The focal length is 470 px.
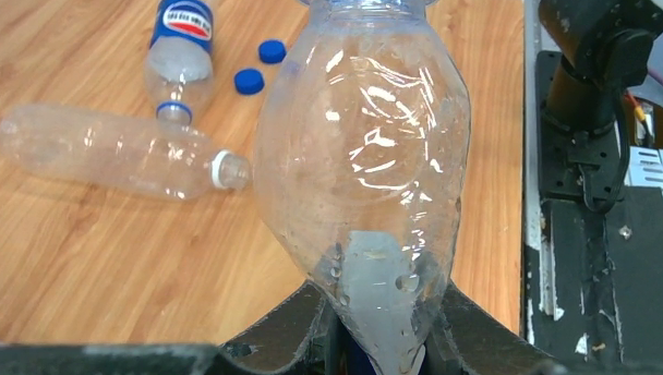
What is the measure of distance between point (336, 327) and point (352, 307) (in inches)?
0.43

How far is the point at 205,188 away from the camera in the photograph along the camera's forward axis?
0.401 metres

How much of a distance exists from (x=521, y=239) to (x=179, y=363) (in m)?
0.372

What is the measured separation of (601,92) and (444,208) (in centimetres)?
34.9

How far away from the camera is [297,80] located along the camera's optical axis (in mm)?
91

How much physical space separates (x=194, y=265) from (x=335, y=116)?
0.321m

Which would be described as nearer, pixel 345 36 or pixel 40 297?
pixel 345 36

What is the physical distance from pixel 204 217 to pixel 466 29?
36.3 centimetres

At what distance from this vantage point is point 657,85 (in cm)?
45.6

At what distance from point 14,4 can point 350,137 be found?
0.736 meters

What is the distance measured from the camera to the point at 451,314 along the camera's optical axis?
9.3 centimetres

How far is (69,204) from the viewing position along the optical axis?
433 mm

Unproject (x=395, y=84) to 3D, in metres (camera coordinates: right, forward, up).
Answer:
(0.012, 0.087, 0.019)

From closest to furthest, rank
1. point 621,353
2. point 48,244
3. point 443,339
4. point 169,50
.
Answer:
point 443,339 → point 621,353 → point 48,244 → point 169,50

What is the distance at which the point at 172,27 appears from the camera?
0.492 metres

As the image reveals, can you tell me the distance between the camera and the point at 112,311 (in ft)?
1.192

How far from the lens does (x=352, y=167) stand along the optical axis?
0.085m

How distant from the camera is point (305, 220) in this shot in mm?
88

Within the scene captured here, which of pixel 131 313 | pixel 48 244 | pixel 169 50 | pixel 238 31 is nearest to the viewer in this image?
pixel 131 313

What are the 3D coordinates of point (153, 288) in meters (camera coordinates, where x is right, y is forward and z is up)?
(-0.133, 0.371, -0.077)

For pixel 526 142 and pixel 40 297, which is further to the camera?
pixel 526 142

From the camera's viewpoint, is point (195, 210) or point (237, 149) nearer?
point (195, 210)

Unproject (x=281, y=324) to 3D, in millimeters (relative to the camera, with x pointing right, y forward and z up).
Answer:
(-9, 90, -26)
